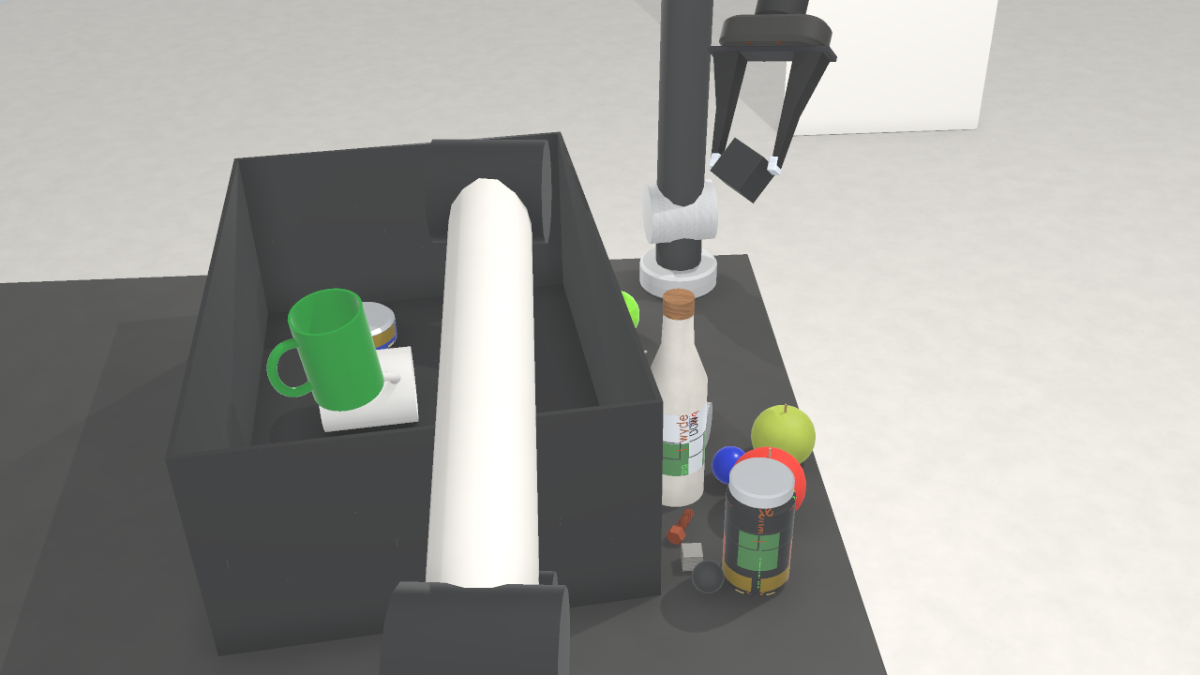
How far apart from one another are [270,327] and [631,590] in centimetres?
66.5

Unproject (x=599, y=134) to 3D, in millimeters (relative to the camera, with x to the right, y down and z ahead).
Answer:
(-2, -653, 3768)

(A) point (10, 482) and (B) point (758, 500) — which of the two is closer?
(B) point (758, 500)

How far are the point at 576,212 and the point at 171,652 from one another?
25.34 inches

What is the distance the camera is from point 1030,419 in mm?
2427

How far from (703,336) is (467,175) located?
0.783m

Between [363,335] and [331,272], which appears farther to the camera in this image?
[331,272]

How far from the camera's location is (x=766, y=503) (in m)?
1.023

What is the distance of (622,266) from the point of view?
1629 mm

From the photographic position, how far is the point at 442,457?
1.871 feet

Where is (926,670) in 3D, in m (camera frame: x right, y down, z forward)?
(0.521, 0.531, 1.865)

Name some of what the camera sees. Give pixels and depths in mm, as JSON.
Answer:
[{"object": "cube", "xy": [742, 170], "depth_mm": 1144}, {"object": "block", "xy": [691, 555], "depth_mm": 1106}]

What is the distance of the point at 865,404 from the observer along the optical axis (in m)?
2.482

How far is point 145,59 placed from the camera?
4477 millimetres

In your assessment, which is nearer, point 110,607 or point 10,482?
point 110,607

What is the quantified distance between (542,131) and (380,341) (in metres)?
2.458

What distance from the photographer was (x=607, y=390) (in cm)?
126.7

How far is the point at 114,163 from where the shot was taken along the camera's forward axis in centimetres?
363.7
